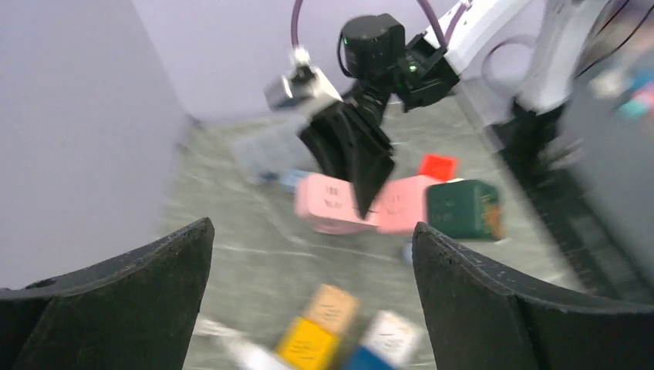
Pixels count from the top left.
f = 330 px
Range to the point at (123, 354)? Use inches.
3.3 inches
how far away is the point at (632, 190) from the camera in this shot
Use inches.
24.7 inches
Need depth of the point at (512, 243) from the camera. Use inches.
22.8 inches
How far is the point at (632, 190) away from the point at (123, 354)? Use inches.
33.0 inches
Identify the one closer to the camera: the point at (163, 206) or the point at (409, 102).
the point at (409, 102)
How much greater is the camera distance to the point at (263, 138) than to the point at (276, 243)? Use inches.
5.3 inches
